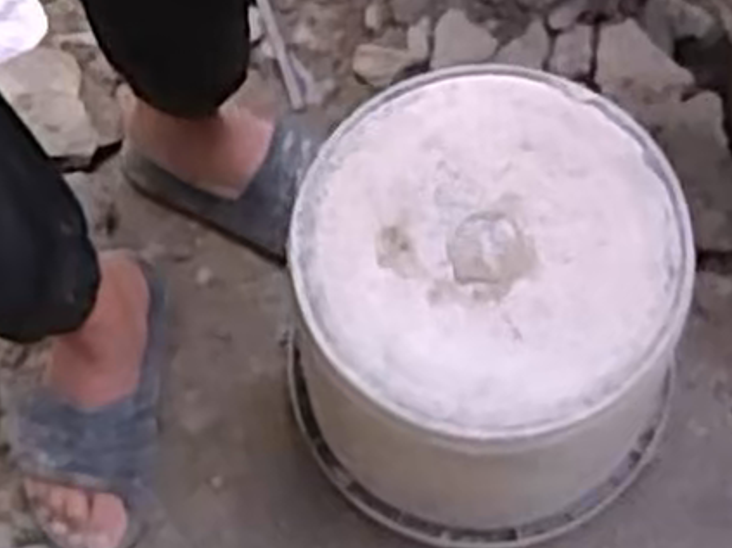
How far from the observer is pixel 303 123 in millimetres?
1270

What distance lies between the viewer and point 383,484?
100.7cm

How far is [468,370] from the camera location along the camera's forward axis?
2.665ft

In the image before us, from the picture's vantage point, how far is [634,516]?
109.1 centimetres

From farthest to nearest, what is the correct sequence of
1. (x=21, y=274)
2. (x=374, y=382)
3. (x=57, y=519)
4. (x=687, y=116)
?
(x=687, y=116)
(x=57, y=519)
(x=21, y=274)
(x=374, y=382)

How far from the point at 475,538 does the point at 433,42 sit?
50.8 cm

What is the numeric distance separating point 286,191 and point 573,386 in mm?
453

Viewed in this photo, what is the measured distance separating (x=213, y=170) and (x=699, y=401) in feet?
1.539

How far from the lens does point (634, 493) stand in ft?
3.614

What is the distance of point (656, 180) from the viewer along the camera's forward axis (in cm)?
84.2

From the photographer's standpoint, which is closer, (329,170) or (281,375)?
(329,170)

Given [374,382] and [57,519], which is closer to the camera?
[374,382]

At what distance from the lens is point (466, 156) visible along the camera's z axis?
858mm

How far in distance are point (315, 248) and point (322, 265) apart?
1.3 centimetres

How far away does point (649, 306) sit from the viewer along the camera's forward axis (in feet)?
2.673

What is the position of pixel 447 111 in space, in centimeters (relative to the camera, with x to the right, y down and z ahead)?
(5.4, -10.9, 86.7)

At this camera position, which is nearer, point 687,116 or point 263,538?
point 263,538

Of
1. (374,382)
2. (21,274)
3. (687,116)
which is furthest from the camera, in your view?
(687,116)

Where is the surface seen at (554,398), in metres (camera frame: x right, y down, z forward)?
(0.115, 0.076, 0.802)

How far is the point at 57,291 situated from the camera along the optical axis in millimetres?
945

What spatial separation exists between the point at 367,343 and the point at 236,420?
1.125ft

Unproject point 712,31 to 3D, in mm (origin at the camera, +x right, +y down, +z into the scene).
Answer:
(336, -236, 1271)

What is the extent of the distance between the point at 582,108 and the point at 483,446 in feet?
0.772
